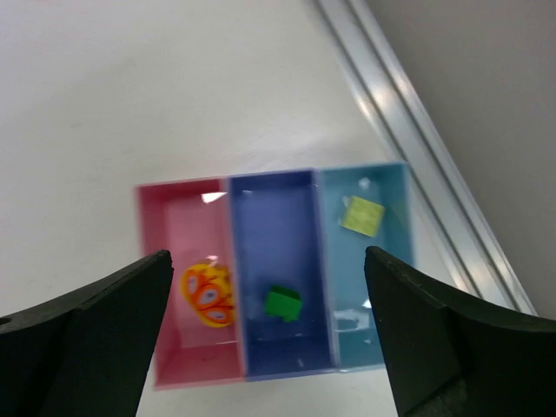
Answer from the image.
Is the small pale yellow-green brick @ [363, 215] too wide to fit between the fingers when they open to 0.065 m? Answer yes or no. No.
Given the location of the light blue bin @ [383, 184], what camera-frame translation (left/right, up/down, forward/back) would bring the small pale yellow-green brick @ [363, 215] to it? Right by 0.021 m, up by 0.029 m, forward by 0.007 m.
